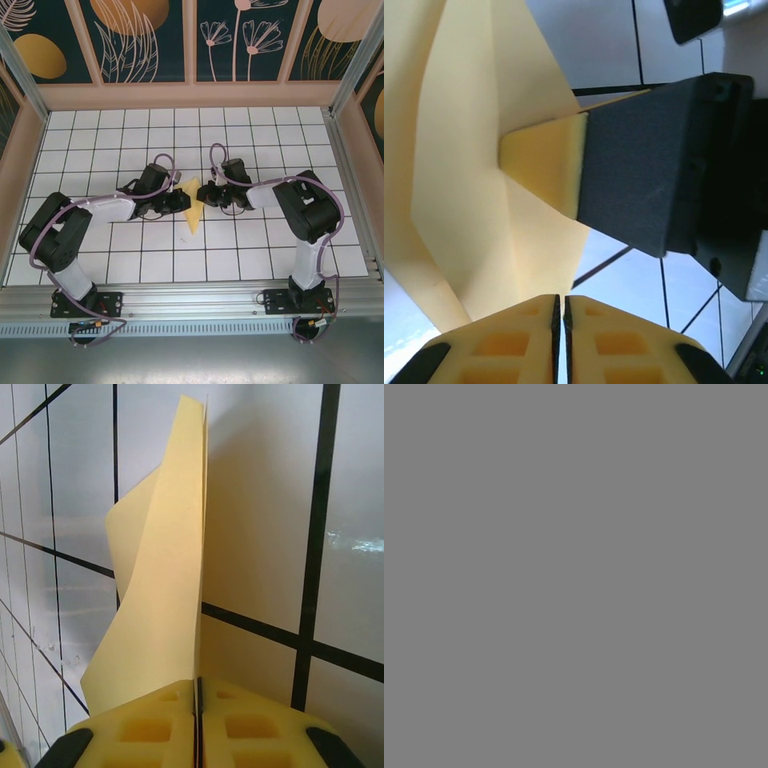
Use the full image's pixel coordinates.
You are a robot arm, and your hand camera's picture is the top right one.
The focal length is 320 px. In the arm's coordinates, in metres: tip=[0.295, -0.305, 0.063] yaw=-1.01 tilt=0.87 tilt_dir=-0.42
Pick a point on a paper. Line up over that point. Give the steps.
Paper: at (464, 176)
Spot straight below the gripper: (474, 274)
Gap right in the image: about -0.005 m
Gap up in the image: about 0.041 m
Image right, in the arm's axes = (cos(yaw), sin(yaw)) = (cos(-1.01), sin(-1.01)) = (0.532, -0.847)
Image up, in the arm's axes = (-sin(yaw), cos(yaw)) = (0.847, 0.532)
Move = gap right * image right + gap up * image up = -0.005 * (0.532, -0.847) + 0.041 * (0.847, 0.532) = (0.032, 0.026) m
Target = tip + move = (0.295, -0.305) + (0.032, 0.026) = (0.327, -0.279) m
Length of the move = sqrt(0.032^2 + 0.026^2) = 0.041 m
Already lined up (within 0.02 m)? 0.041 >= 0.02, so no
